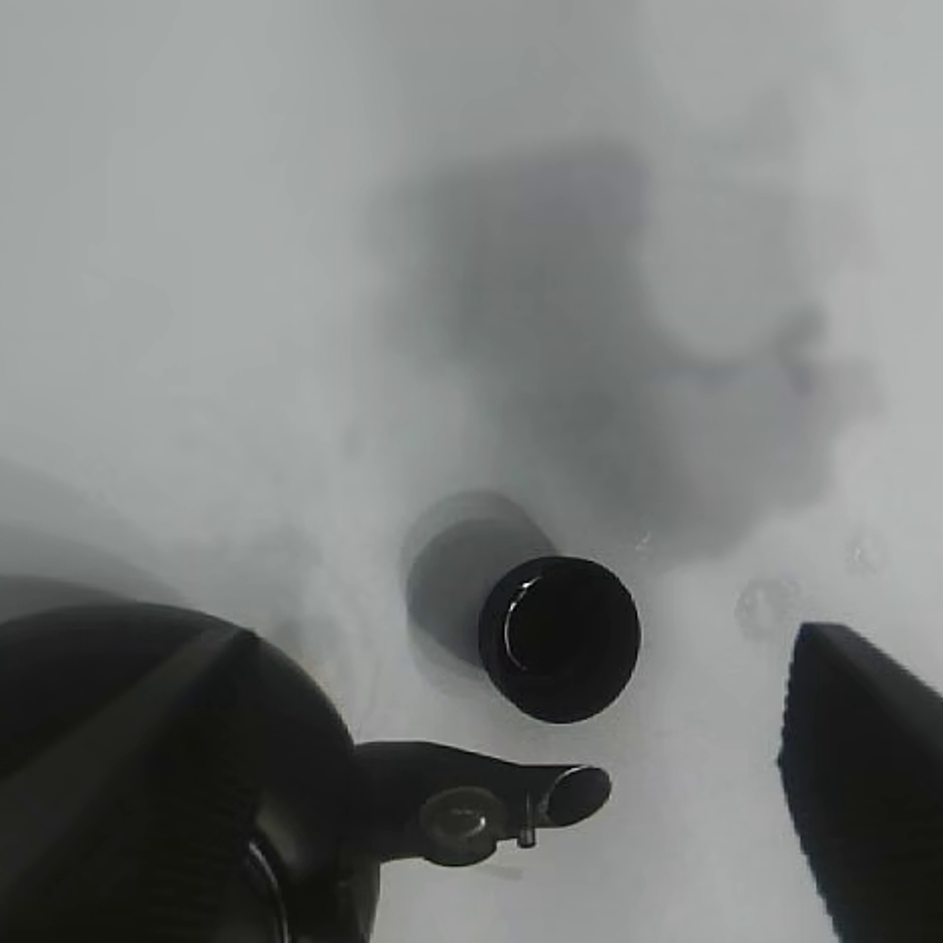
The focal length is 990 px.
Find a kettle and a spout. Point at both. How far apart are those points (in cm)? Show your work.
Kettle: at (123, 783), depth ≈ 8.3 cm
Spout: at (439, 805), depth ≈ 26.2 cm
Difference in the image plane ≈ 6.9 cm
Depth difference = 26.2 - 8.3 = 17.9 cm
Distance = √(difference in the image plane² + depth difference²) = √(6.9² + 17.9²) = 19.2 cm
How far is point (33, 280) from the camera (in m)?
0.290
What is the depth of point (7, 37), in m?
0.288
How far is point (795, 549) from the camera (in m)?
0.391
